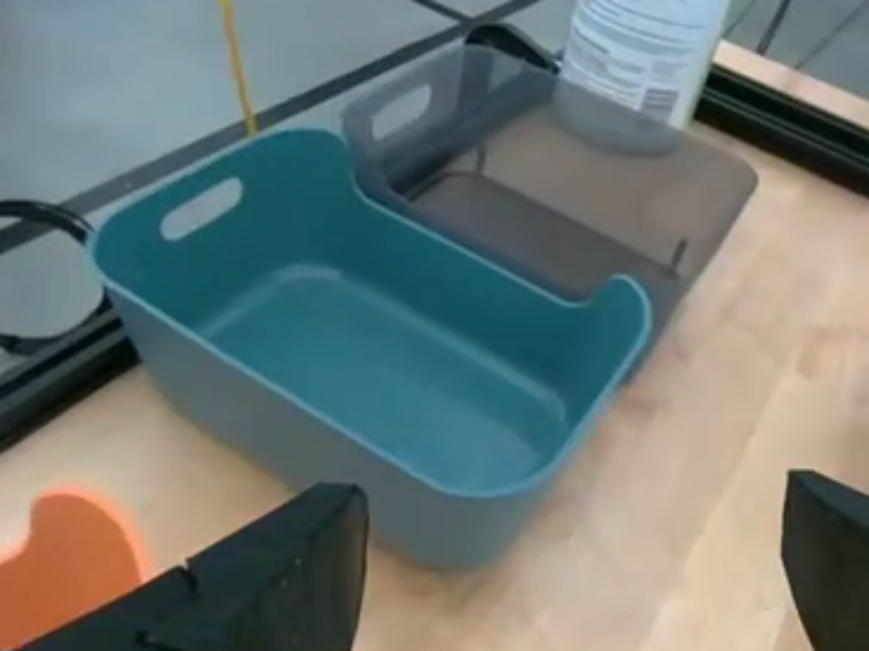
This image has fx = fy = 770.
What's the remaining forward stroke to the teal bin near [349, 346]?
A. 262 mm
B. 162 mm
A

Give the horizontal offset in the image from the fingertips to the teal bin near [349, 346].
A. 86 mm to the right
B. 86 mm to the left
B

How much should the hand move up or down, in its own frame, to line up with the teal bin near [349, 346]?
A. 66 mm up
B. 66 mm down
B

